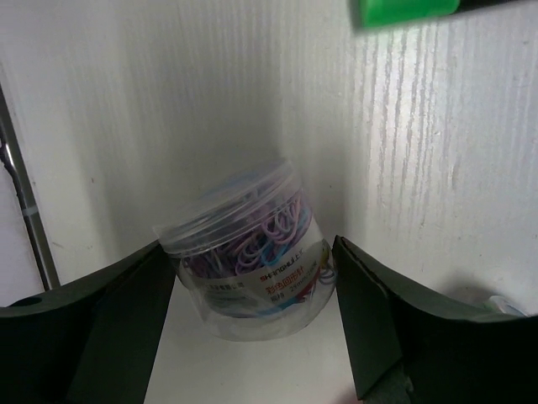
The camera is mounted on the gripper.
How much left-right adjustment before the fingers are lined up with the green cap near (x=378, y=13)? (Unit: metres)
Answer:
It comes to 0.046 m to the right.
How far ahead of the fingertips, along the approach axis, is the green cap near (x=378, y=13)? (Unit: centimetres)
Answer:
4.8 cm more.
